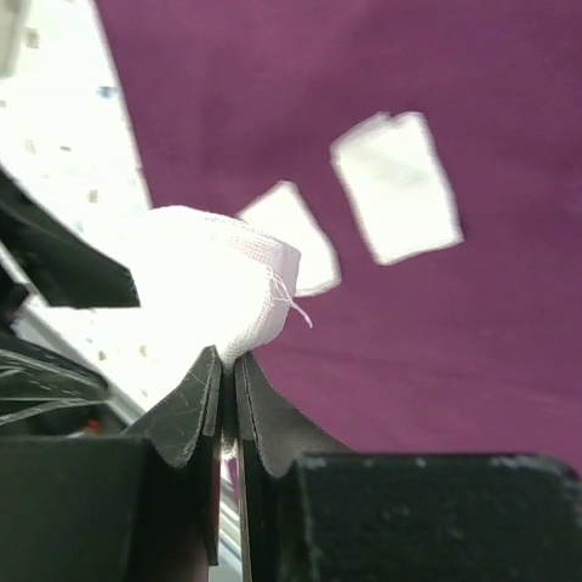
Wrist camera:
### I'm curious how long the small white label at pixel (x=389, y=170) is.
Approx. 7 centimeters

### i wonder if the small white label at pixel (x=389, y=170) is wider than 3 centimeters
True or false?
True

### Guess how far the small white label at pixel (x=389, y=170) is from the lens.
Approx. 24 centimeters

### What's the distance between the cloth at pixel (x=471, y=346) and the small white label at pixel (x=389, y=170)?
Approx. 10 centimeters

